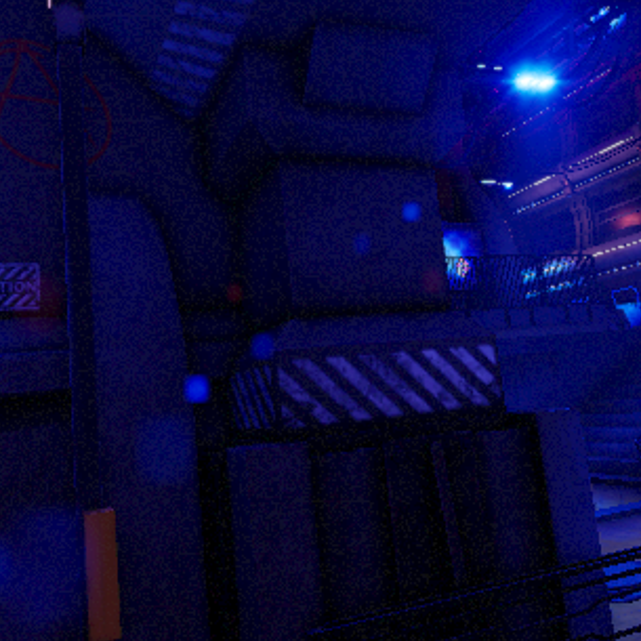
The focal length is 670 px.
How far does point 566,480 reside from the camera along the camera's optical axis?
764 cm

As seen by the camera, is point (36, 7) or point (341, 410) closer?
point (341, 410)

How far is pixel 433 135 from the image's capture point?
845 cm

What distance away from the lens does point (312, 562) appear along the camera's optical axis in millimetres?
6399

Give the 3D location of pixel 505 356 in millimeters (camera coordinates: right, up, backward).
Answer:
(5914, -1096, -21625)

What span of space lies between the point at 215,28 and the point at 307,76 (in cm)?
118

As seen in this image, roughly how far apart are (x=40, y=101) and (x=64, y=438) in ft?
14.7

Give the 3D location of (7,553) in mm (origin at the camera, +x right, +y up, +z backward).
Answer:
(-3524, -2604, -7697)

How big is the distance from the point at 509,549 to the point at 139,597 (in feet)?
12.8

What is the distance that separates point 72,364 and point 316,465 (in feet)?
8.62

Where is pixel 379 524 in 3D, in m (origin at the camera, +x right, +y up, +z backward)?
(0.59, -2.03, -6.87)

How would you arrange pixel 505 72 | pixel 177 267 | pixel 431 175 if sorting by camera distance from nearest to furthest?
pixel 431 175, pixel 177 267, pixel 505 72

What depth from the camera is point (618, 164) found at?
31443 mm

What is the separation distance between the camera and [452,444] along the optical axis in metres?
7.23

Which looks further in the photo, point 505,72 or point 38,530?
point 505,72

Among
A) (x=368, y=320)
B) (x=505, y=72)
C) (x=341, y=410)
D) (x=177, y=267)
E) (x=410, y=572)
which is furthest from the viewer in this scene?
(x=505, y=72)

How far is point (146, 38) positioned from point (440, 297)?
16.6 ft

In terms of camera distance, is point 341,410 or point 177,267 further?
point 177,267

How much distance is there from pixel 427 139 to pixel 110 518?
5866 mm

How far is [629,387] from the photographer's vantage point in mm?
21463

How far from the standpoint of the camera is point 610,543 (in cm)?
1234

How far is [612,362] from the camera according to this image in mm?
23291

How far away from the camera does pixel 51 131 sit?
29.2 feet
